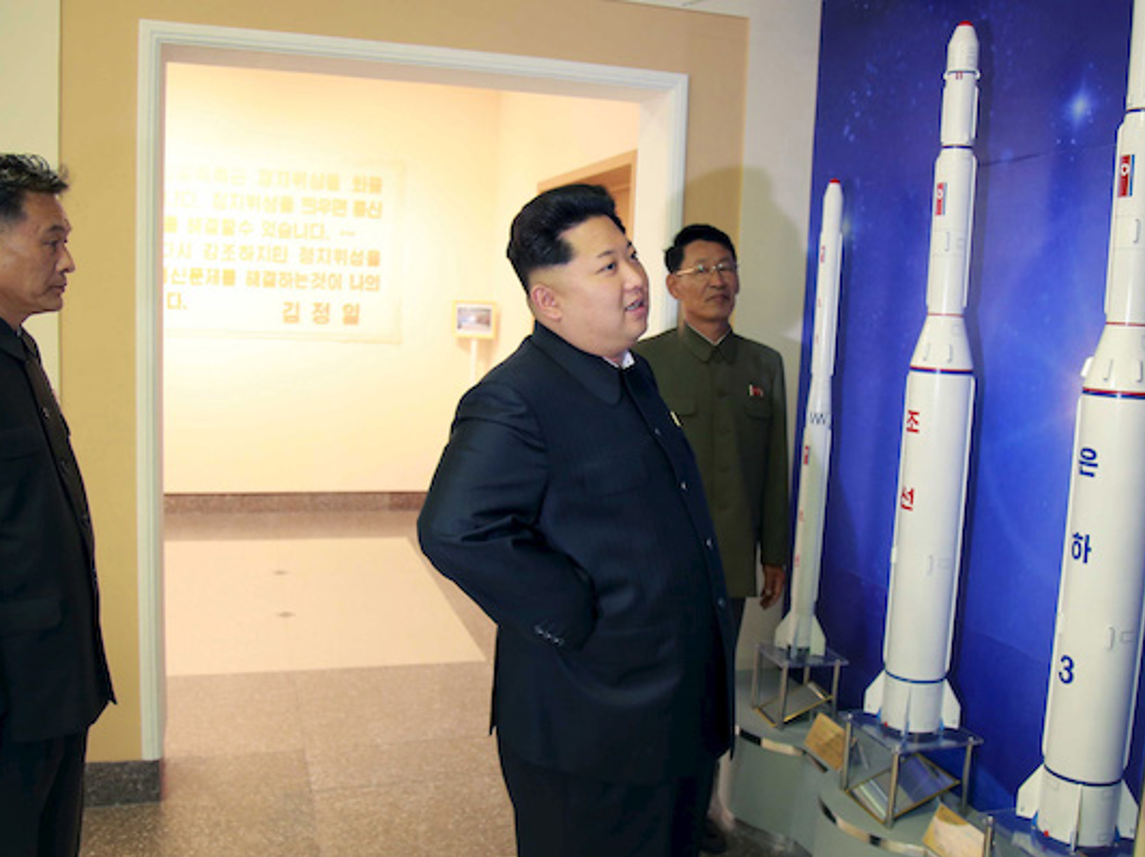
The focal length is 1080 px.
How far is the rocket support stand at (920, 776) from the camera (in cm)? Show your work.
Edges: (841, 769), (972, 769)
Real span ≈ 31.7 cm
Apparent span = 972 - 841 = 131 px
Distance from the camera = focal length · real span / apparent span = 1080 · 31.7 / 131 = 261.3 cm
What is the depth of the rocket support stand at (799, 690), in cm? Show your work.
Edges: (749, 683), (840, 683)
Real span ≈ 26.2 cm
Apparent span = 840 - 749 = 91 px
Distance from the camera = focal length · real span / apparent span = 1080 · 26.2 / 91 = 310.9 cm
